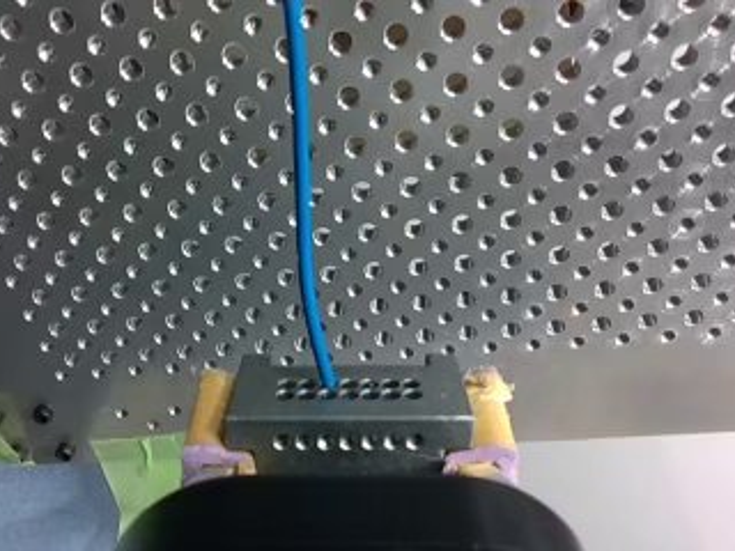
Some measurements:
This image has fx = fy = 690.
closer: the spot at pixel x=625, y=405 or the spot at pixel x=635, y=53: The spot at pixel x=635, y=53.
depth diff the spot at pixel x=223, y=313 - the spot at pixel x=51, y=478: -8.7 cm.
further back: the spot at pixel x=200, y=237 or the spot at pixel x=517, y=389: The spot at pixel x=517, y=389.
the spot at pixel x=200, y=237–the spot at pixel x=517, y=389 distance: 17.4 cm.
